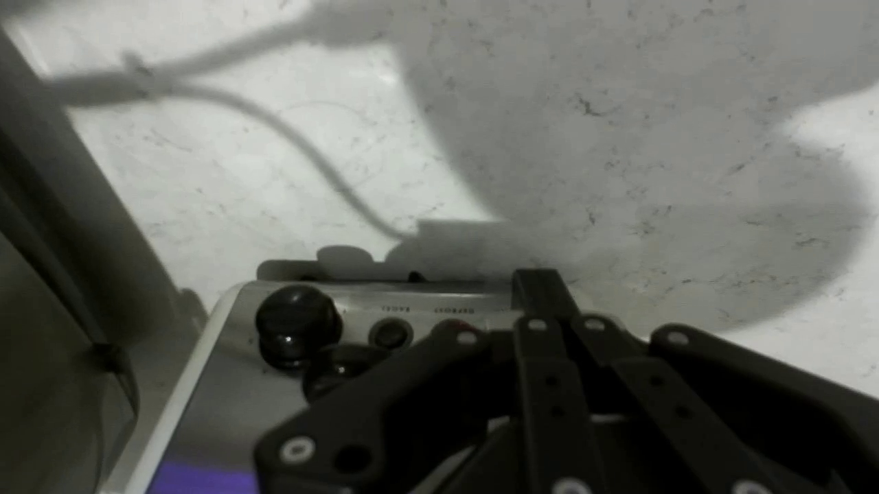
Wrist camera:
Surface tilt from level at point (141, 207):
0°
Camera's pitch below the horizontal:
44°
